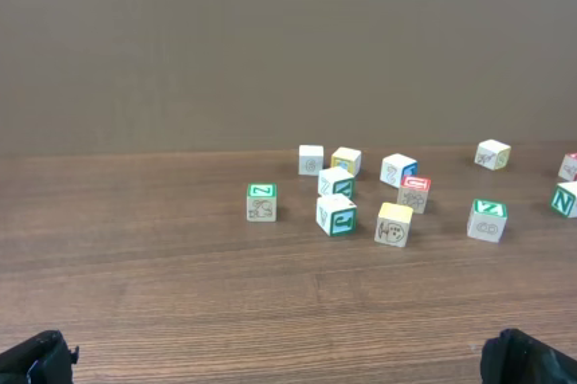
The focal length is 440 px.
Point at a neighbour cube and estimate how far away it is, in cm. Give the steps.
Position in the image: (487, 218)
Edges: (483, 240), (491, 202)
Apparent span = √((491 - 483)² + (240 - 202)²) = 39 px
Actual span ≈ 3.9 cm
Distance from the camera = focal length × actual span / apparent span = 440 × 3.9 / 39 = 44.0 cm
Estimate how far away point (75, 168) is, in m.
0.567
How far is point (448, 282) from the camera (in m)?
0.381
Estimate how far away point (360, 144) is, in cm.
64.8
